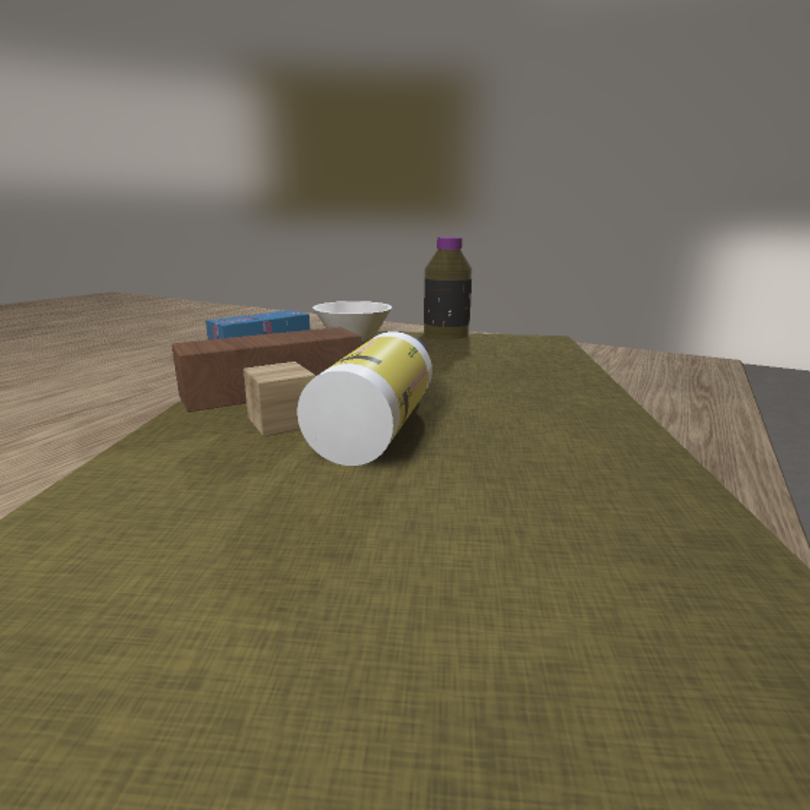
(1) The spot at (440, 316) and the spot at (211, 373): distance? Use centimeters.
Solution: 31
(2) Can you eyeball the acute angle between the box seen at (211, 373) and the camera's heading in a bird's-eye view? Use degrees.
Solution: 59
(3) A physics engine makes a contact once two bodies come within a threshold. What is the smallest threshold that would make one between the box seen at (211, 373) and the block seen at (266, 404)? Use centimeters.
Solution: 3
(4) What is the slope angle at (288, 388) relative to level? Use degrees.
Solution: 90
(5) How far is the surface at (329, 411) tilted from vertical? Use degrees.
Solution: 0
